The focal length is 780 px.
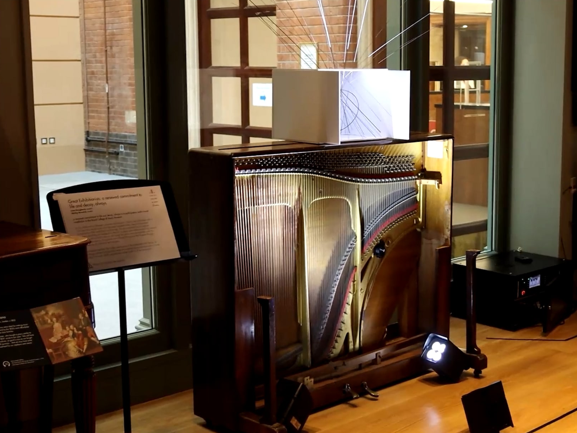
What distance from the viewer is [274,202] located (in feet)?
10.9

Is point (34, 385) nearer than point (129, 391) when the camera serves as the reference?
Yes

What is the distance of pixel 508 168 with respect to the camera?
5.34m

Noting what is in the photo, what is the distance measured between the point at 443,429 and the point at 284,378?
0.71m

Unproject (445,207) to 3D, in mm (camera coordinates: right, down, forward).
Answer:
(793, -46, 3950)

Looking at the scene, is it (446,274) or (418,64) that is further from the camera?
(418,64)

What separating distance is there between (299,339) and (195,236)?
26.5 inches

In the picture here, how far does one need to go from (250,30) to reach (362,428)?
79.2 inches

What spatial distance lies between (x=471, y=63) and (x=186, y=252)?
115 inches

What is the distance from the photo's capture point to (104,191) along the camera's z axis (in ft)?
9.37

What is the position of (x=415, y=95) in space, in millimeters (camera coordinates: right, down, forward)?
(761, -723, 4674)

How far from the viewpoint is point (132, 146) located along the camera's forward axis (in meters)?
3.65

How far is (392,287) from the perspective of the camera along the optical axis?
388cm

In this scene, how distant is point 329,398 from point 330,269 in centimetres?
58

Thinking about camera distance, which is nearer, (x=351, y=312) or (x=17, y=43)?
(x=17, y=43)

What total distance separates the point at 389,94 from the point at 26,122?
62.5 inches

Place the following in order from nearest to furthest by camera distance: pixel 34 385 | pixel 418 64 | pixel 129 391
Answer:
pixel 34 385 < pixel 129 391 < pixel 418 64

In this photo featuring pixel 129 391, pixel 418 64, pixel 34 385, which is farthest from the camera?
pixel 418 64

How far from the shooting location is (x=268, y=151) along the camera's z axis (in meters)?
3.19

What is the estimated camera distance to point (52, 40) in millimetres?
3355

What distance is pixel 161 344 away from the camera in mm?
3742

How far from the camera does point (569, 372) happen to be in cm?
399

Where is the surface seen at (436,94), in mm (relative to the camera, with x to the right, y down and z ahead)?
(930, -763, 4903)
